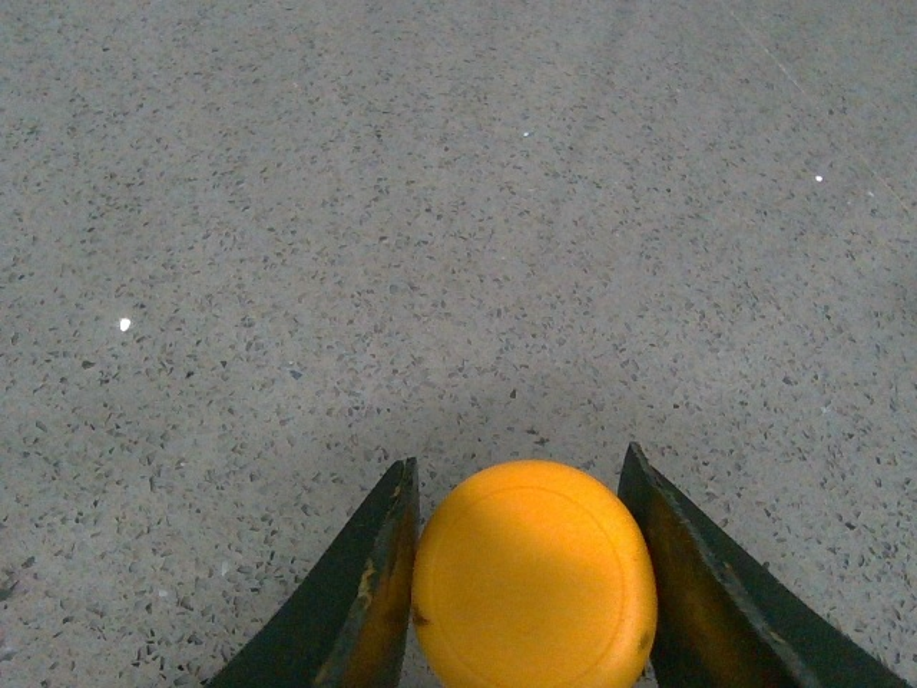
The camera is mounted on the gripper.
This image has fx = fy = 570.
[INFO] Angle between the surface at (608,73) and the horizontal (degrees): 0
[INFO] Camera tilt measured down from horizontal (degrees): 57
